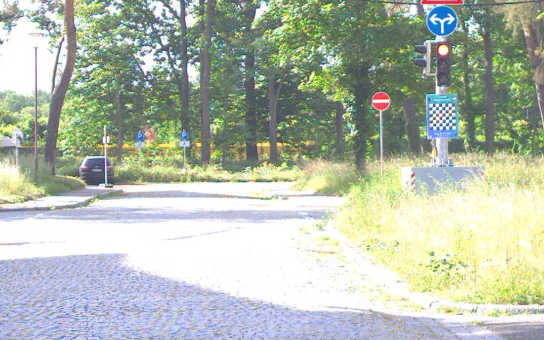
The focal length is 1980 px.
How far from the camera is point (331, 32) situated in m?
70.6

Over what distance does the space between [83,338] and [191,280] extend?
22.2 ft

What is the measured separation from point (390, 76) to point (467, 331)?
46747 millimetres

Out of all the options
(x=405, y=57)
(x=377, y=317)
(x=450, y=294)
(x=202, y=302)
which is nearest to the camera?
(x=377, y=317)

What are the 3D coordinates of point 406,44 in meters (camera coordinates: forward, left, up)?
(65.12, -4.42, 4.09)

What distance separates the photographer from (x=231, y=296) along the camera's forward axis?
66.8ft

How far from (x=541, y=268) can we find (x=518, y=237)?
2155mm

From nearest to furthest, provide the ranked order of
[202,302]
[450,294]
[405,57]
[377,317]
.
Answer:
[377,317] → [202,302] → [450,294] → [405,57]

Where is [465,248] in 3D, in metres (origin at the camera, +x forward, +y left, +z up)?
(21.60, -2.11, -0.85)

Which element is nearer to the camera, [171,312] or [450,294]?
[171,312]

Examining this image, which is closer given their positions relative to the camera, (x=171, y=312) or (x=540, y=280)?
(x=171, y=312)

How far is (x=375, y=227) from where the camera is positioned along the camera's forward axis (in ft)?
106

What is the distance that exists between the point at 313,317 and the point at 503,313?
7.68 feet

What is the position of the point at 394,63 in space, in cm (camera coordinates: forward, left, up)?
(7205, -446, 383)

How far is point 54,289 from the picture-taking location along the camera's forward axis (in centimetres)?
2143

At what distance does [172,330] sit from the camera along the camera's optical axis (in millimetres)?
16181

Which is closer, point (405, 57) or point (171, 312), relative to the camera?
point (171, 312)

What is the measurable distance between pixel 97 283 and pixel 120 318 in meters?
4.57

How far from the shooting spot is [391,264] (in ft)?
85.0

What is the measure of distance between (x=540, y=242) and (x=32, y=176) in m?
43.3

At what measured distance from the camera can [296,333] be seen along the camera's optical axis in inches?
628

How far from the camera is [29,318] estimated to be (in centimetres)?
1760

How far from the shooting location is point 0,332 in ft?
53.6
